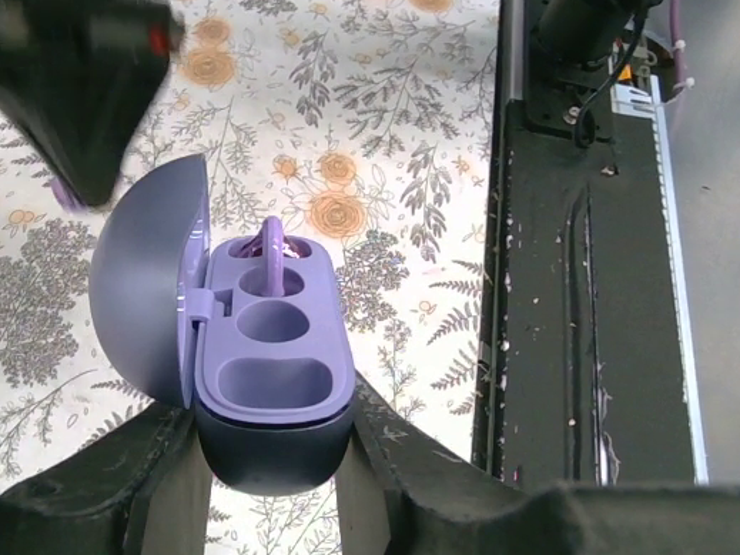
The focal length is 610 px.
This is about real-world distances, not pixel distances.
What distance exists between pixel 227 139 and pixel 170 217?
1.222 ft

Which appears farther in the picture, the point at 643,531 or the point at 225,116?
the point at 225,116

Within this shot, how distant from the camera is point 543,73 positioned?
539mm

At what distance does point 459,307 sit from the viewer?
42.6 centimetres

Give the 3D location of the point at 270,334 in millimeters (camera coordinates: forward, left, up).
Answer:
(116, 19, -11)

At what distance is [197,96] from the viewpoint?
47.4 cm

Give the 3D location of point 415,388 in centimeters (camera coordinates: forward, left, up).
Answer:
(39.2, -2.7, -7.0)

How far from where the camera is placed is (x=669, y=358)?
1.425 ft

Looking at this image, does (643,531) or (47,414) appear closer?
(643,531)

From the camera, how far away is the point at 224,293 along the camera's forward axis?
11.5cm

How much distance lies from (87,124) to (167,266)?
6.72 inches

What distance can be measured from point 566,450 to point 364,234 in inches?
7.51

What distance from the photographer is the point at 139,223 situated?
0.104 m

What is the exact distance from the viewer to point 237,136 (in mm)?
462

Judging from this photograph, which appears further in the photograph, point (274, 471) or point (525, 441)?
point (525, 441)

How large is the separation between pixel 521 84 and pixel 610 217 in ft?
0.461

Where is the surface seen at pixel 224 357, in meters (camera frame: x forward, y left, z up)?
(0.101, 0.025, -0.013)

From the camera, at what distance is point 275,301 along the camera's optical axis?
115 mm

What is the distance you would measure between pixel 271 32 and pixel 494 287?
11.28 inches

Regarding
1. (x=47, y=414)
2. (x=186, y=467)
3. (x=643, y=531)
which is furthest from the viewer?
(x=47, y=414)

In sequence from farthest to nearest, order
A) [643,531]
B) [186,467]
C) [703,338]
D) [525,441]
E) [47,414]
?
[703,338], [525,441], [47,414], [186,467], [643,531]

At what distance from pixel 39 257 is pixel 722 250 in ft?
1.601

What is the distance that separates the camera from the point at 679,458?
40.0 centimetres
